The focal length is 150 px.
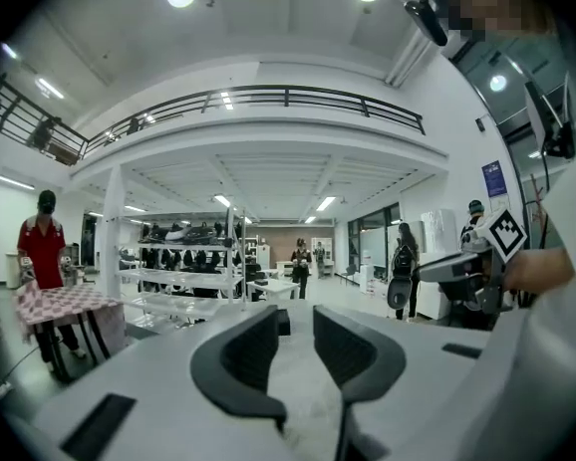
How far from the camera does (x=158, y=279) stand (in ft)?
4.914

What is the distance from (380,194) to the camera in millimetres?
3826

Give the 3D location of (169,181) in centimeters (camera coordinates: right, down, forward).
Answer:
(-276.5, -114.4, 294.5)

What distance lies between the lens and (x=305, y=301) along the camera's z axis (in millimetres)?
1076

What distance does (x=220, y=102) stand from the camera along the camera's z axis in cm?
188.3

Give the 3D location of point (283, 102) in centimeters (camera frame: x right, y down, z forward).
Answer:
(-8.9, -198.5, 191.2)

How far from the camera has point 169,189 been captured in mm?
3376

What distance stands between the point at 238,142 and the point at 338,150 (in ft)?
4.155

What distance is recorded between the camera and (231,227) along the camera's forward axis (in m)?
1.584

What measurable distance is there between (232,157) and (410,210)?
12.586 feet

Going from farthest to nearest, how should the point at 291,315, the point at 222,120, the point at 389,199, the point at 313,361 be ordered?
the point at 389,199 > the point at 222,120 > the point at 291,315 > the point at 313,361

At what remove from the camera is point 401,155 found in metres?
1.689

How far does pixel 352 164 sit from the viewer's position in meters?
2.563

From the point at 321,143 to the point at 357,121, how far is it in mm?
607

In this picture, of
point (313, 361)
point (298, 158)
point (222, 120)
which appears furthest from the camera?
point (298, 158)

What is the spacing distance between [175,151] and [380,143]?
2763 millimetres

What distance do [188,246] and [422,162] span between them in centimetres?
343.8

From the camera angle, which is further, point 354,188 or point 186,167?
point 354,188

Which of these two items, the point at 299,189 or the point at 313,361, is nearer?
the point at 313,361

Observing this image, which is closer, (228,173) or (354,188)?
(228,173)

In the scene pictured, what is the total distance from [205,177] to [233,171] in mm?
695

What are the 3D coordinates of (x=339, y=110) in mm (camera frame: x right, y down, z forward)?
(811, -1971, 1983)

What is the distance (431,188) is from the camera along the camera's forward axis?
7.201ft
